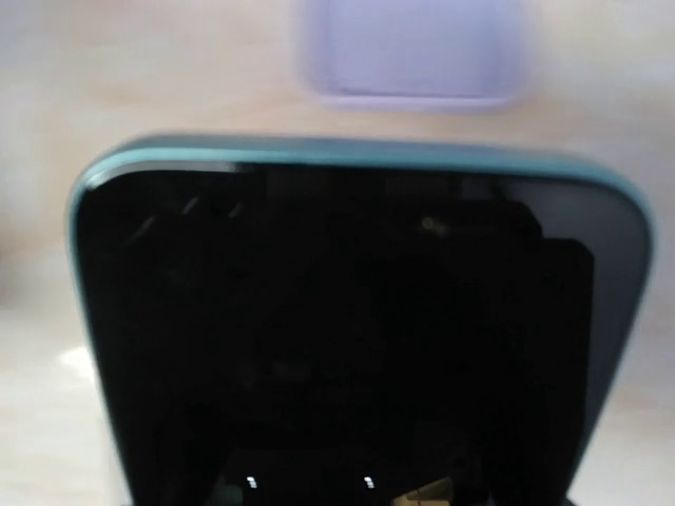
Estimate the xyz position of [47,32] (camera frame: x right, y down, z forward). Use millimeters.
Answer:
(-119, -93, 200)

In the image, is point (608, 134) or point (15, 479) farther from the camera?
point (15, 479)

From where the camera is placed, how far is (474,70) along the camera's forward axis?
0.181 m

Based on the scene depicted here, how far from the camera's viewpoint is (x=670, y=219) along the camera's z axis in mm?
175

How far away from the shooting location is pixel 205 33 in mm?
193

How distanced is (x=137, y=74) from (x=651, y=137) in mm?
194

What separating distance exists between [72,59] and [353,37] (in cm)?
11.4

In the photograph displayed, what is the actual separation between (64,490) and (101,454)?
2.6 centimetres

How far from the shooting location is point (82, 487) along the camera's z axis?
0.194 meters

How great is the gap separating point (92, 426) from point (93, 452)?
0.036 ft

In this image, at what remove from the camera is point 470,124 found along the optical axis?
18.2 cm

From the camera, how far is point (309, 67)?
7.41 inches

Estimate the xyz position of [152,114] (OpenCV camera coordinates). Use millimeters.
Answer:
(-68, -53, 194)

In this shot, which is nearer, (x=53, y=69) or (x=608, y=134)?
(x=608, y=134)

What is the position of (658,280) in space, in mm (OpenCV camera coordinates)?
(117, 10, 175)

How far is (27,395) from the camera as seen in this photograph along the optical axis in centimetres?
19.8

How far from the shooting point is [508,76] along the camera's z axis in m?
0.181

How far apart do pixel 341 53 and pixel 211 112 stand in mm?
52

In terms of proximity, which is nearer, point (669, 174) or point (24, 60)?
point (669, 174)

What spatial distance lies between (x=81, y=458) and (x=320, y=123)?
0.522 ft

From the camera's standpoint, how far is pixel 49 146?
0.199m
